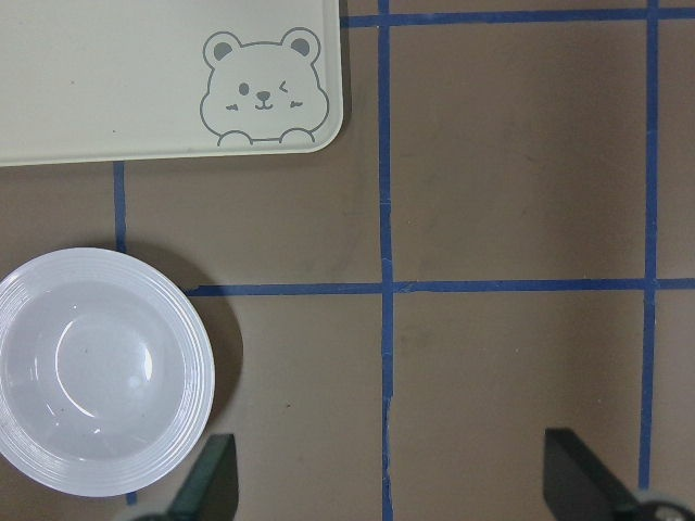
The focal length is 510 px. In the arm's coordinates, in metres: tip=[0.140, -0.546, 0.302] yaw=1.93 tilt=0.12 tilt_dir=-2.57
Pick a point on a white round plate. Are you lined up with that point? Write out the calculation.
White round plate: at (106, 366)
Going straight down, the gripper lands at: (373, 324)
Offset right in the image ≈ -0.248 m
Offset up in the image ≈ -0.035 m
Image right, in the arm's axes = (cos(yaw), sin(yaw)) = (cos(1.93), sin(1.93)) = (-0.352, 0.936)
Image up, in the arm's axes = (-sin(yaw), cos(yaw)) = (-0.936, -0.352)
Move = offset right * image right + offset up * image up = -0.248 * (-0.352, 0.936) + (-0.035) * (-0.936, -0.352) = (0.120, -0.220) m
New position = tip + move = (0.140, -0.546) + (0.120, -0.220) = (0.260, -0.766) m
Distance to move = sqrt(0.120^2 + (-0.220)^2) = 0.251 m
Lined up (within 0.02 m)? 0.251 >= 0.02, so no
